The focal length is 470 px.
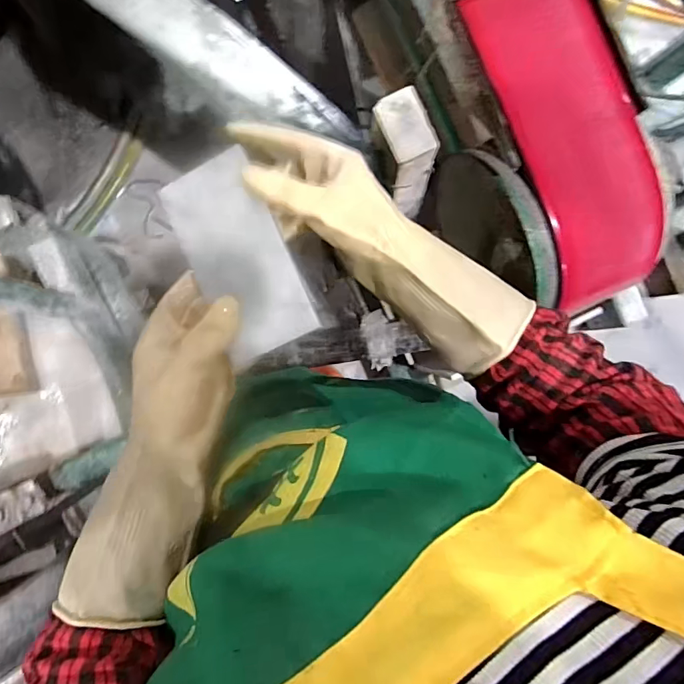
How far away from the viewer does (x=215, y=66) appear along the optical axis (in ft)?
2.030

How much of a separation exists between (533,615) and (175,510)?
0.787ft

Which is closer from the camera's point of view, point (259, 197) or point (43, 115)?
point (259, 197)

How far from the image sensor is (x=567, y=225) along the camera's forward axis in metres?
0.547

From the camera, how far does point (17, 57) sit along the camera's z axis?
1227mm

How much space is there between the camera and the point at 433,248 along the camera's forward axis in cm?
36.8

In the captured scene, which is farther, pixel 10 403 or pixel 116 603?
pixel 10 403

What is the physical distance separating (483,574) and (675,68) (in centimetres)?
106.1

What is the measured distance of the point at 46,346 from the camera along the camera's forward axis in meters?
0.806

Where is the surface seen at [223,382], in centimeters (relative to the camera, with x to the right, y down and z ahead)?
(-9.3, 3.2, 36.4)

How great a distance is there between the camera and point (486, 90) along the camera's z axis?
52.9 cm

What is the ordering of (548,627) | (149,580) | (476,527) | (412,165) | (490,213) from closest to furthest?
(548,627)
(476,527)
(149,580)
(412,165)
(490,213)

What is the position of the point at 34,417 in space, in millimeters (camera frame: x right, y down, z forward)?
(-544, 134, 808)

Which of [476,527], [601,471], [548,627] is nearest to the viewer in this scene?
[548,627]

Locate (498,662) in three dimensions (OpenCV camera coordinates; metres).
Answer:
(0.060, 0.123, 0.179)

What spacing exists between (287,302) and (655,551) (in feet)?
0.851

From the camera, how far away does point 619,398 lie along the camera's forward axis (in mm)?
314

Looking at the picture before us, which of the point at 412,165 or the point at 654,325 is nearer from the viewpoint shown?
the point at 412,165

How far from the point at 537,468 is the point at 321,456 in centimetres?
12.7

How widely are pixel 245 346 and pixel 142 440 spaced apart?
0.328 feet

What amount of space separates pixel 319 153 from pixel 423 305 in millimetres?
141

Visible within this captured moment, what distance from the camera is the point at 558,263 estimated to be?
56.6 centimetres

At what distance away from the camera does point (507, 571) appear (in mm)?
193
